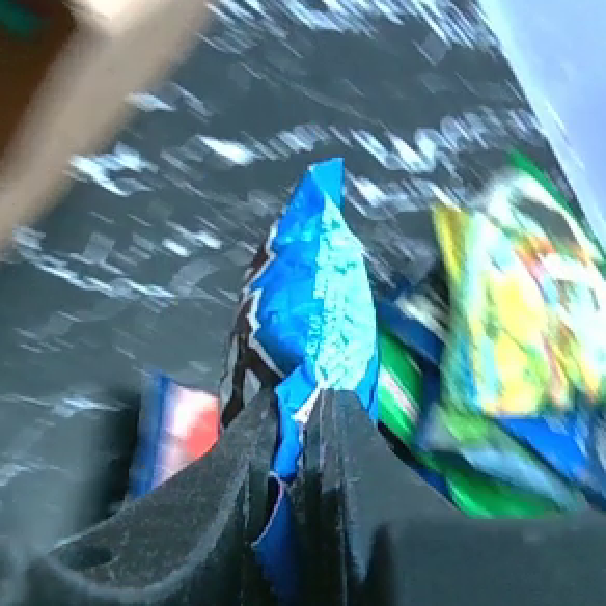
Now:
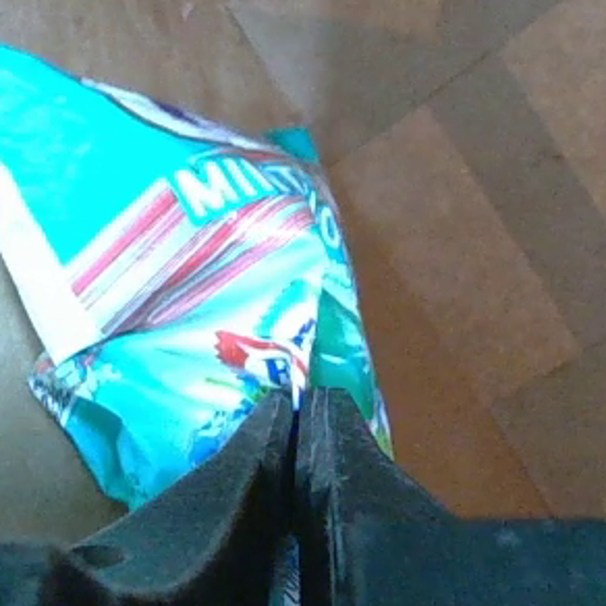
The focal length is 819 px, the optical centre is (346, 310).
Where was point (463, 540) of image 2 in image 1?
on the gripper
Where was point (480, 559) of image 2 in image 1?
on the gripper
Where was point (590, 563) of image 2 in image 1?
on the gripper
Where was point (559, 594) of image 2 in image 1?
on the gripper
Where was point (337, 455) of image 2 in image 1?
on the gripper
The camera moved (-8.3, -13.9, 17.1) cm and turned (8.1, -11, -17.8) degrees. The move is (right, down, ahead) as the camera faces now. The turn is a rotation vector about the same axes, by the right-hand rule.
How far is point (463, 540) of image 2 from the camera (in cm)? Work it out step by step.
Match in image 1: it moves with the camera, so can't triangulate
Estimated depth: about 3.7 cm
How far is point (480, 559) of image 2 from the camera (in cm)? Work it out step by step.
Match in image 1: it moves with the camera, so can't triangulate
Estimated depth: about 3.5 cm
